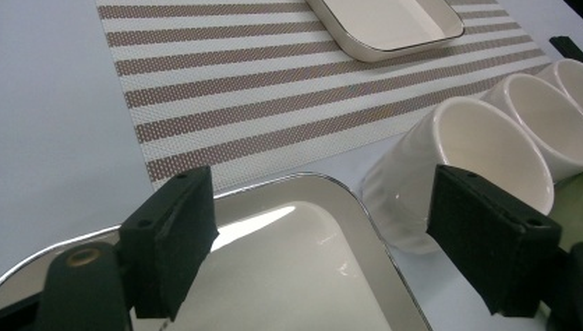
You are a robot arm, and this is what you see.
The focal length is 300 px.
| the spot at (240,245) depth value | 15 centimeters |
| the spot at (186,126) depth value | 17 centimeters |
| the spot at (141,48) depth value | 18 centimeters |
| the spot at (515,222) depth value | 7 centimeters |
